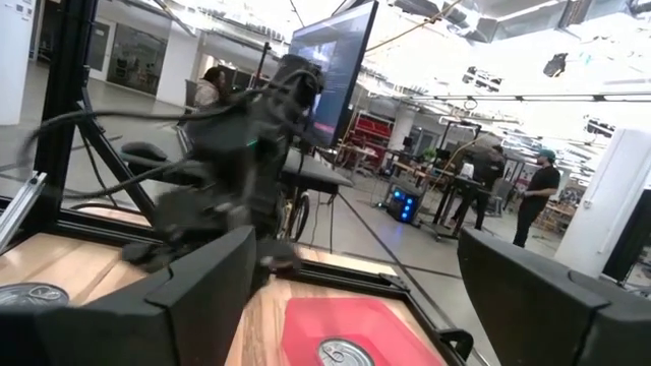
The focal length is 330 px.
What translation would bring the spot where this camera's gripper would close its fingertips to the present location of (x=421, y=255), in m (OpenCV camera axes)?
(1.114, 0.825, 3.785)

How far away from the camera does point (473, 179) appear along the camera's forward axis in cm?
452.9

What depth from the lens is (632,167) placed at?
4.50 m

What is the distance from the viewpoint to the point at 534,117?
202.62 inches

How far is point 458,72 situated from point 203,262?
5.89 metres

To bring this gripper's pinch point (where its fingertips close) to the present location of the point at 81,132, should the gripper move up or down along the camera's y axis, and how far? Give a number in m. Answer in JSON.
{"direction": "up", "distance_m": 0.105}

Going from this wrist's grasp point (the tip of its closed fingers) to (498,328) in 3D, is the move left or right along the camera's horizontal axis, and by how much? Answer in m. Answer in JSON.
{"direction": "right", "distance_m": 0.034}

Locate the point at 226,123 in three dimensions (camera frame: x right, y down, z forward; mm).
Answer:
(-98, -59, 325)

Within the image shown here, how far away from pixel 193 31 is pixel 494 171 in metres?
4.93

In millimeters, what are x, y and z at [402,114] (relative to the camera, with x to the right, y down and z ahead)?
(1278, -1167, 5550)

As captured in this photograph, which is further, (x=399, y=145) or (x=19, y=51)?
(x=399, y=145)

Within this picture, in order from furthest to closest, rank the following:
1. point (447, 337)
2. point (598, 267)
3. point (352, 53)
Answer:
point (598, 267) → point (352, 53) → point (447, 337)

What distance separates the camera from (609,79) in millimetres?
4342

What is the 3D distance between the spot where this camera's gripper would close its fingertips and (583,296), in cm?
6.0

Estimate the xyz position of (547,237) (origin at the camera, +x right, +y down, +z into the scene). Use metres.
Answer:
(3.686, 0.888, 5.468)

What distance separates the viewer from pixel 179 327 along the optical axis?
0.204ft

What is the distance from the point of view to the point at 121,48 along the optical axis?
16.827 feet

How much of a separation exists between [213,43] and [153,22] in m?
0.95

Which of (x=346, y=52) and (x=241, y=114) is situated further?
(x=346, y=52)

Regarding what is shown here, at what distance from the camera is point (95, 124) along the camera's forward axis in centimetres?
55.2

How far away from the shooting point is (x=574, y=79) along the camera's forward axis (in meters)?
4.66

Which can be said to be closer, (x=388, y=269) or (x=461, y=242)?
(x=461, y=242)

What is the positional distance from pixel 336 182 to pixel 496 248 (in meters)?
1.16

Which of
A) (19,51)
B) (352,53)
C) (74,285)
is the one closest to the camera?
(74,285)

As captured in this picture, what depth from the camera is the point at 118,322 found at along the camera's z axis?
0.154ft

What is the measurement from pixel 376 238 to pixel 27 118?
14.242 ft

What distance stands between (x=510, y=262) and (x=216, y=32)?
587.7 cm
